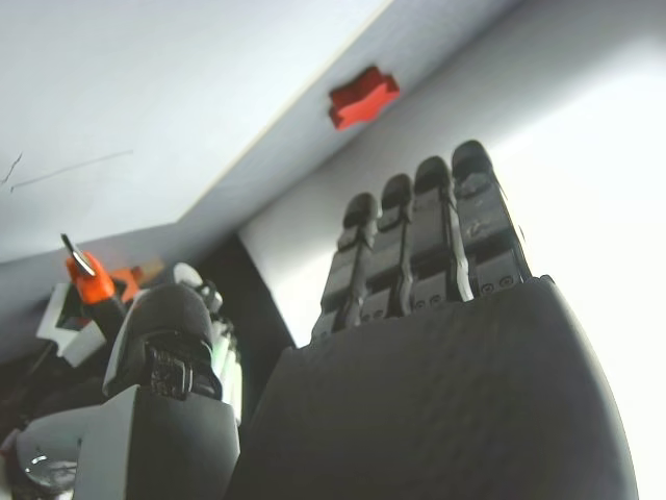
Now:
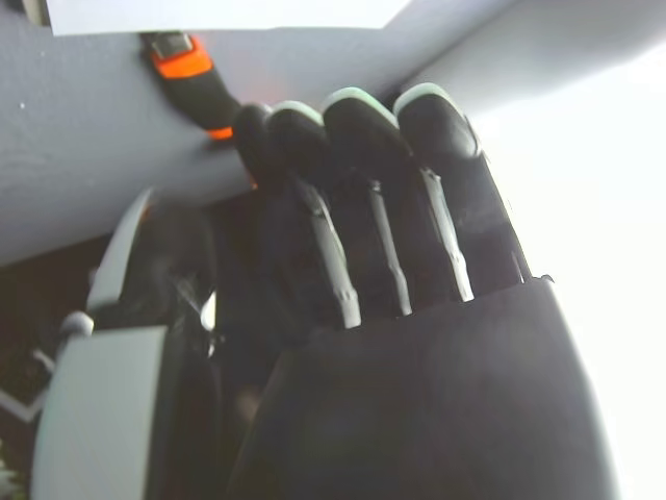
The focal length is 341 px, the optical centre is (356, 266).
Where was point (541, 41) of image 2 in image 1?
[325, 208]
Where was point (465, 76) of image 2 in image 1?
[281, 229]
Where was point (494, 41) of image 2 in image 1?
[295, 206]
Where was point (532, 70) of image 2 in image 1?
[324, 227]
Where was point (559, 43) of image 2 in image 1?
[336, 210]
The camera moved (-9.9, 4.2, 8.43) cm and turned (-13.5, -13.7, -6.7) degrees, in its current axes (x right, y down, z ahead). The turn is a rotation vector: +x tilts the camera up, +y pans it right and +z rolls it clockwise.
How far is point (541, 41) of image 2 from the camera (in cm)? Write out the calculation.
In image 1: (325, 208)
Lens distortion: small
Without the rotation = (325, 208) rotated by (13.5, 13.7, 6.7) degrees = (421, 120)
Shift in x = 421 - 541 = -120 px
Pixels from centre = 421 - 356 = 65 px
Depth = (focal length × move right - pixels from centre × move ahead) / shift = (341 × (-9.9) - 65 × 8.43) / (-120) = (-3375.9 - 547.95) / (-120) = -3923.85 / (-120) = 32.7 cm
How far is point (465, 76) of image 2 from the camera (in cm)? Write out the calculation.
In image 1: (281, 229)
Lens distortion: small
Without the rotation = (281, 229) rotated by (13.5, 13.7, 6.7) degrees = (372, 141)
Shift in x = 372 - 465 = -93 px
Pixels from centre = 372 - 356 = 16 px
Depth = (focal length × move right - pixels from centre × move ahead) / shift = (341 × (-9.9) - 16 × 8.43) / (-93) = (-3375.9 - 134.88) / (-93) = -3510.78 / (-93) = 37.8 cm
